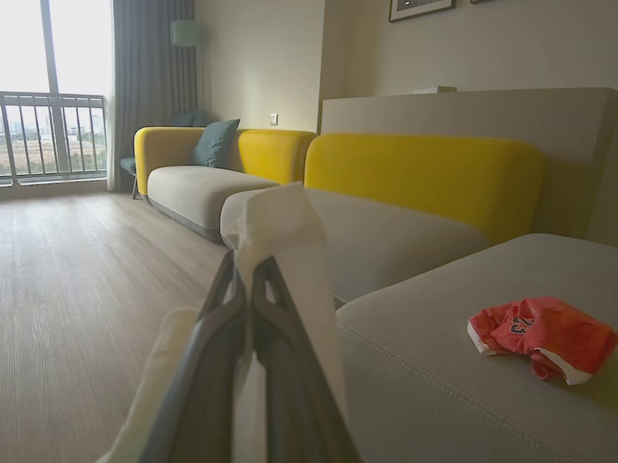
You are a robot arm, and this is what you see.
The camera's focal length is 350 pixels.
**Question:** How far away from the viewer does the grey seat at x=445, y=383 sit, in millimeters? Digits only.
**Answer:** 551

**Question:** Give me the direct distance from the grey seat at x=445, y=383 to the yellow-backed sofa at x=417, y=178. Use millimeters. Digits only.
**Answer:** 1159

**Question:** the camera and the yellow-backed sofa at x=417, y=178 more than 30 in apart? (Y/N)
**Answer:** Y

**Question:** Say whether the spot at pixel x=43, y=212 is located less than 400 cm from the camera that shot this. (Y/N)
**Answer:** Y

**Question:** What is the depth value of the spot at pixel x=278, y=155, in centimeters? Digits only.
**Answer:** 222.6

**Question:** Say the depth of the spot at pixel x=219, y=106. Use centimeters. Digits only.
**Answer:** 328.7

